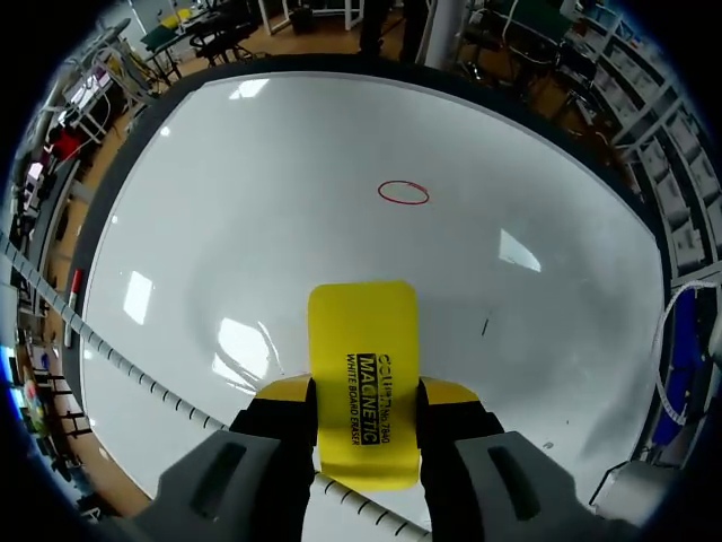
Q1. the depth at the spot at pixel (231, 132) in centimeters?
A1. 18.6 cm

Q2. Is distance camera to the red circle seen at (403, 192) smaller than 40 cm? Answer yes or no.
A2. yes

Q3. Need depth of the spot at pixel (213, 304) from the camera. In centimeters, please.
A3. 14.9 cm

Q4. I want to know how far the eraser seen at (363, 373) is from the camera. In centimeters, please.
A4. 9.2 cm

Q5. Which one is farther, camera-wise: the spot at pixel (476, 92) or the whiteboard seen at (226, 202)?
A5. the spot at pixel (476, 92)

Q6. Which of the two, the spot at pixel (402, 410) or the spot at pixel (557, 203), is further from the camera?
A6. the spot at pixel (557, 203)

Q7. Please report the distance between the lens and the spot at pixel (504, 447). In centimeters, please.
A7. 4.5 cm

Q8. From the camera, how far is the spot at pixel (371, 218) in centimeters?
A8. 16.4 cm

